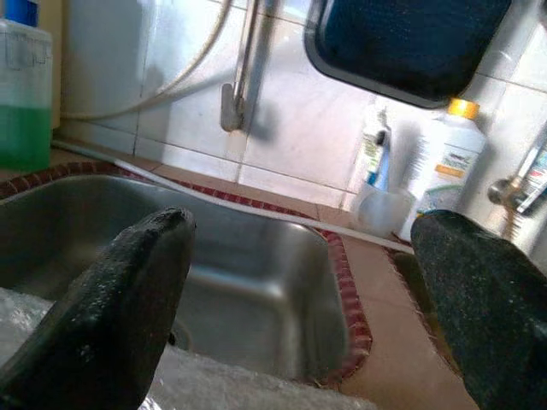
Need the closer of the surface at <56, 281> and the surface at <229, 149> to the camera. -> surface at <56, 281>
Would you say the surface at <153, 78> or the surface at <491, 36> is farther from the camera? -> surface at <153, 78>
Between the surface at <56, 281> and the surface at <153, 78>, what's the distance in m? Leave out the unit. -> 0.337
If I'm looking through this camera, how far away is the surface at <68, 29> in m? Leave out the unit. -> 0.538
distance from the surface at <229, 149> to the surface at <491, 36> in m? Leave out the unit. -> 0.412
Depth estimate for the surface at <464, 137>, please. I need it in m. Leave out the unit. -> 0.488
